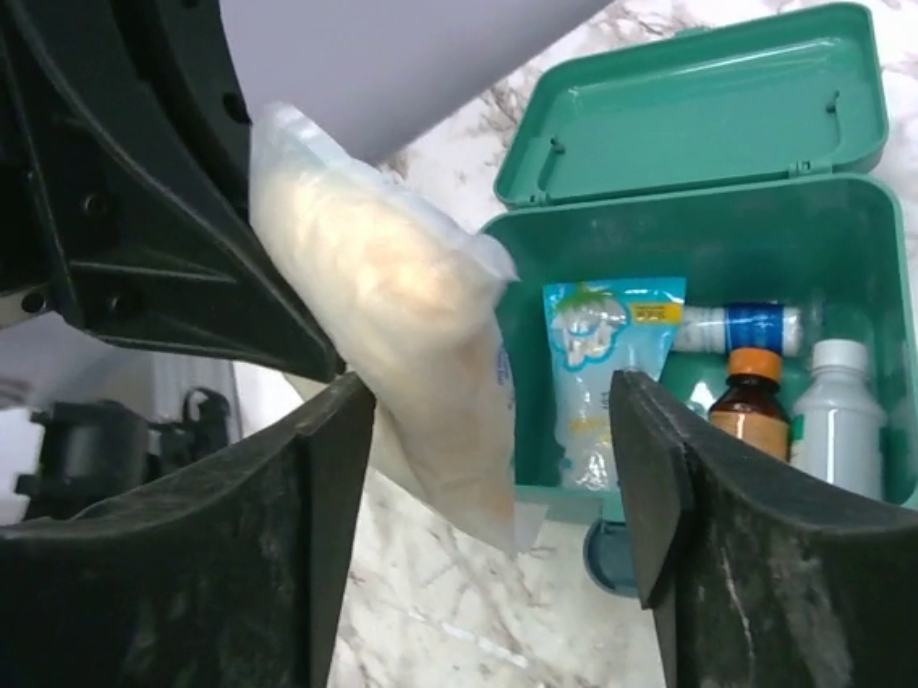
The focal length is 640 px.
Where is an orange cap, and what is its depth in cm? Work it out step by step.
Pixel: (747, 360)
Endpoints: (729, 359), (781, 366)
Apparent size = sqrt((781 - 729)^2 + (366 - 359)^2) = 52 px
Real size: about 2.9 cm
Distance = focal length * real size / apparent size = 640 * 2.9 / 52 = 35.7 cm
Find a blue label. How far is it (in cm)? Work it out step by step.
Pixel: (753, 324)
Endpoints: (726, 329), (782, 329)
Apparent size = 782 - 726 = 56 px
Real size: about 3.1 cm
Distance = focal length * real size / apparent size = 640 * 3.1 / 56 = 35.4 cm
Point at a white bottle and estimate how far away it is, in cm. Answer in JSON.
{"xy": [836, 420], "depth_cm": 31.9}
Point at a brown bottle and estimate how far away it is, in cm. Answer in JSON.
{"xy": [750, 413], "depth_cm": 33.7}
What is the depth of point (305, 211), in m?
0.140
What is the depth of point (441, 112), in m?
0.661
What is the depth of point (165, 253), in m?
0.175
